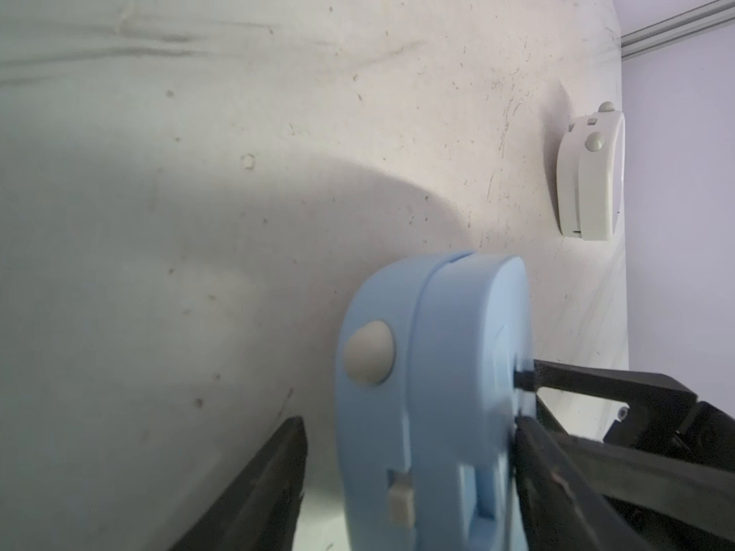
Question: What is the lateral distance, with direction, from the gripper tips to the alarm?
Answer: right: 0.5 cm

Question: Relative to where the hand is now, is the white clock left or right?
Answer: right

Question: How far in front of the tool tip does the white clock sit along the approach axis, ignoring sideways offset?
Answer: 18.7 cm

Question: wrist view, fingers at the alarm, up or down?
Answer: up

